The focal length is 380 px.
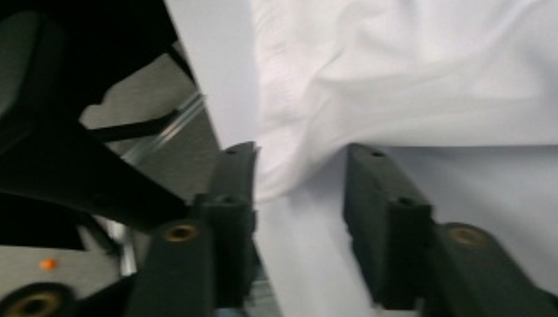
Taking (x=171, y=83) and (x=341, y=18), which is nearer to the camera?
(x=341, y=18)

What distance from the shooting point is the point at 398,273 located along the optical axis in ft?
0.24

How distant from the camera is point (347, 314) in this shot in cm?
11.7

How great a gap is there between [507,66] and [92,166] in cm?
30.9

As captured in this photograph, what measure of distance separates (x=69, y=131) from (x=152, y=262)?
272mm

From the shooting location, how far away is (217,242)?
2.90 inches

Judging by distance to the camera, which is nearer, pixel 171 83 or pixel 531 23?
pixel 531 23

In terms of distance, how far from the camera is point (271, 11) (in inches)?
6.77

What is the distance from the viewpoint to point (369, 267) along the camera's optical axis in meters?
0.08

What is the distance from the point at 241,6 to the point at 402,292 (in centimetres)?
16.4

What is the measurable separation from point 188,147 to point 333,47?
1.10 meters

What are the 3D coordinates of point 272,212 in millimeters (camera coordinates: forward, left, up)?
(132, 2, -19)

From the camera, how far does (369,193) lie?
0.265ft

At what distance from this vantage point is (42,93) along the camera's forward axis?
208 millimetres

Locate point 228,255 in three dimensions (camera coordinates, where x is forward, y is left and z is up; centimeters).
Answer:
(7.4, 1.0, -1.9)

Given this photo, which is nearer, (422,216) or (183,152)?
(422,216)

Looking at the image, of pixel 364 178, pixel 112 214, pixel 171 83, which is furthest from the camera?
pixel 171 83

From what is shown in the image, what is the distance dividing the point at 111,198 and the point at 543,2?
1.121 feet

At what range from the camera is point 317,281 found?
12.2 centimetres

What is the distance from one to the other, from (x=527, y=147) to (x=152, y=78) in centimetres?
152.0

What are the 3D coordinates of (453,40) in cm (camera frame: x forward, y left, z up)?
(12.2, -5.6, 3.8)

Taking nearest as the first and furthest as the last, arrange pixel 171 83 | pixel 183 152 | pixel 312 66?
pixel 312 66
pixel 183 152
pixel 171 83

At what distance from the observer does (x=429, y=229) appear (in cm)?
7.0
